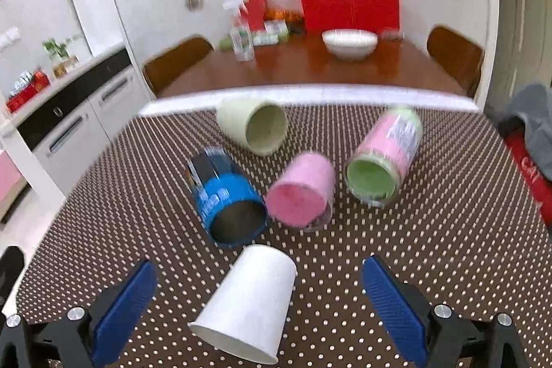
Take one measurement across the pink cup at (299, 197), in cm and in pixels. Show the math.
Real size ≈ 8.6 cm
Opposite edges: (281, 221), (329, 161)
Apparent size = √((329 - 281)² + (221 - 161)²) = 77 px
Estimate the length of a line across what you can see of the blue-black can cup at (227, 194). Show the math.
Real size ≈ 6.3 cm
Opposite edges: (198, 215), (248, 181)
Apparent size = √((248 - 198)² + (215 - 181)²) = 60 px
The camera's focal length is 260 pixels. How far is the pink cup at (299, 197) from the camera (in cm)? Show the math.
Distance = focal length · real size / apparent size = 260 · 8.6 / 77 = 29.0 cm
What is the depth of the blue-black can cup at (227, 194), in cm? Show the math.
Distance = focal length · real size / apparent size = 260 · 6.3 / 60 = 27.3 cm
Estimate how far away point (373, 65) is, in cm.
59.3
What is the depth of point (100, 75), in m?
1.15
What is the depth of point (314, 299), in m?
0.22
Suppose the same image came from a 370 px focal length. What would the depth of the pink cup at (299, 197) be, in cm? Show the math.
Distance = focal length · real size / apparent size = 370 · 8.6 / 77 = 41.3 cm
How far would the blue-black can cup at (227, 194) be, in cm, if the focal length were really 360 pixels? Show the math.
Distance = focal length · real size / apparent size = 360 · 6.3 / 60 = 37.8 cm
